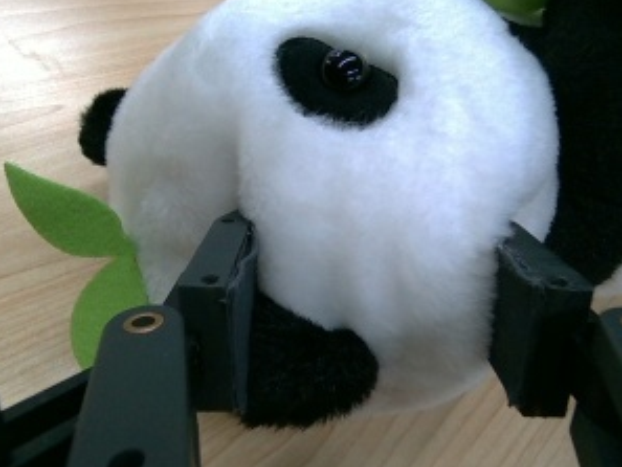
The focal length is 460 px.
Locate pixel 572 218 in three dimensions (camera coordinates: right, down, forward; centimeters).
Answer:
(7.2, -0.4, 12.4)

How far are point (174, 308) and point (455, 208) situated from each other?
53 millimetres

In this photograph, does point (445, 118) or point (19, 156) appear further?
point (19, 156)

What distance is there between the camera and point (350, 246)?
10.0cm

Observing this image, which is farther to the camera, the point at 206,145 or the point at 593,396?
the point at 206,145

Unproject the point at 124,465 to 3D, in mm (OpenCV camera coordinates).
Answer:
(-20, 25, 48)

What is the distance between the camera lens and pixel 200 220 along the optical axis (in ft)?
0.374

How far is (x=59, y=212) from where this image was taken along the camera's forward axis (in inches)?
5.34

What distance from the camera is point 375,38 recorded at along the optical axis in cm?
9.4

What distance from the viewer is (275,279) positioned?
0.316 feet

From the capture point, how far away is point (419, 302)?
0.087 metres

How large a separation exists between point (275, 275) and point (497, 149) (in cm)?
5.5

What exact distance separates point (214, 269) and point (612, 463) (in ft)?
0.215

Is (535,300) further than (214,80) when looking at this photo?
No

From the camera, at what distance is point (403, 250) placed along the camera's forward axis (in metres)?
0.086

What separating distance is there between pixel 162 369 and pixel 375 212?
0.049 m

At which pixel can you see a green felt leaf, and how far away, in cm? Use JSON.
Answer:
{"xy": [82, 243], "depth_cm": 14.7}

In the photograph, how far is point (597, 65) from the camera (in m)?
0.113
